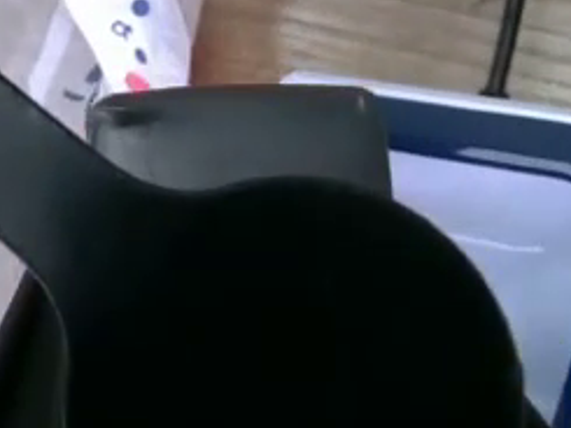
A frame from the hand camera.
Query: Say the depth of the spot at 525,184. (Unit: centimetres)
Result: Approx. 17.5 cm
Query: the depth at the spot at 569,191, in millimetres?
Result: Approx. 173 mm
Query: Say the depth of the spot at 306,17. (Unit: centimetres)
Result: Approx. 26.2 cm
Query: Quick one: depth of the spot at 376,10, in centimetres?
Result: Approx. 25.6 cm
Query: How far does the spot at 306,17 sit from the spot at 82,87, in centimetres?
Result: Approx. 8.4 cm
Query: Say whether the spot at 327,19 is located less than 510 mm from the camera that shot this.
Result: Yes
